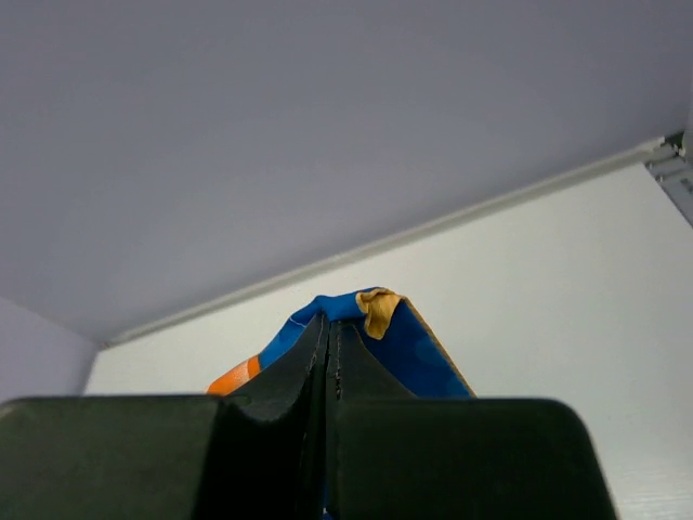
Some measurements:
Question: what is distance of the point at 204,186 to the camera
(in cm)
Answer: Somewhere near 64.9 cm.

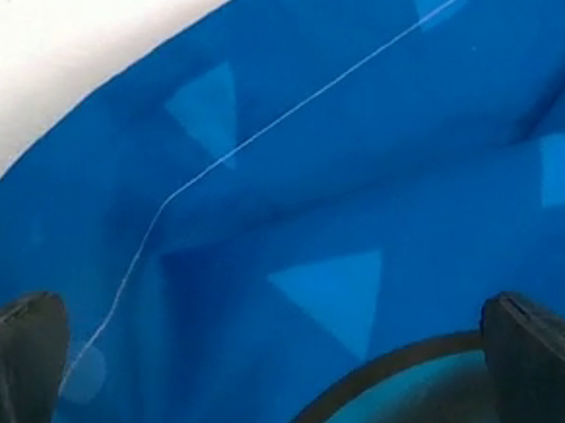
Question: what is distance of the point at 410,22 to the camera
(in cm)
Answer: Somewhere near 30.5 cm.

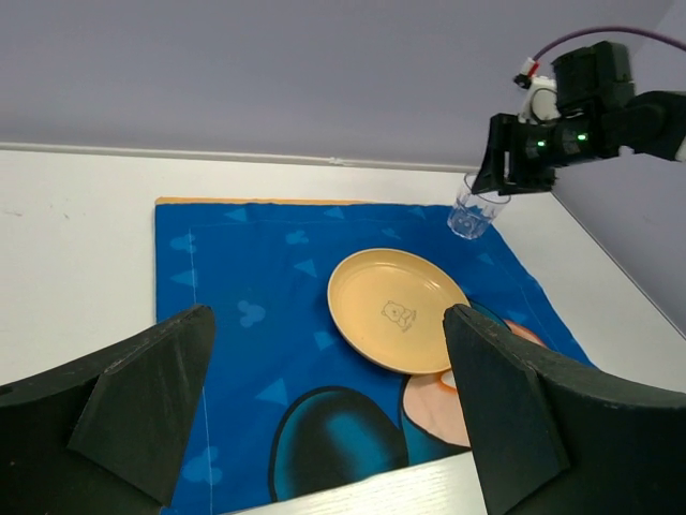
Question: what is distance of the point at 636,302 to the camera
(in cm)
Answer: Somewhere near 73.1 cm.

